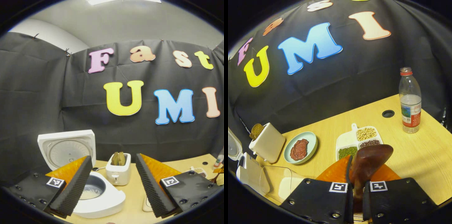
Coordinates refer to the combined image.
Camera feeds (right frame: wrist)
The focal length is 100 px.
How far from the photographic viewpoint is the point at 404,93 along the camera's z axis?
0.632 ft

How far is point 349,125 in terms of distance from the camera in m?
0.412

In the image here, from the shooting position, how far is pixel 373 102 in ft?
1.585

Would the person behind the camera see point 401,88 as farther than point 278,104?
No

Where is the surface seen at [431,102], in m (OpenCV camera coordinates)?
(0.546, -0.076, 0.408)

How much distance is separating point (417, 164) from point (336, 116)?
0.446 m

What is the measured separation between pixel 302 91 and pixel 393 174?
0.569m

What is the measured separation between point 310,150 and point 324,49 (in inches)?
21.34

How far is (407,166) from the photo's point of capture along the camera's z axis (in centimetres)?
16.3

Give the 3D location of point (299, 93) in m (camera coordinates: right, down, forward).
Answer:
(-0.241, -0.122, 0.535)

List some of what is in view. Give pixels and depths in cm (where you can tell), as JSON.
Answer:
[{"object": "clear container", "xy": [277, 183]}, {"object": "cooker", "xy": [247, 172]}, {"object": "white toaster", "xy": [267, 142]}, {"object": "pale plate", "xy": [313, 141]}, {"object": "plastic bottle", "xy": [410, 101], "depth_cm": 19.0}, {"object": "dark wooden spoon", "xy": [372, 158]}]

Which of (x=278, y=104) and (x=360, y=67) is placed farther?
(x=278, y=104)

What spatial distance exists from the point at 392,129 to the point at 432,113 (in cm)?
44.9

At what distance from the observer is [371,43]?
1.211ft

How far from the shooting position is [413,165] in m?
0.156

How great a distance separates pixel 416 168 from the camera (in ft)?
0.475

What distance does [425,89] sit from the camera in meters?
0.397

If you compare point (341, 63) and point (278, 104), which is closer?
point (341, 63)
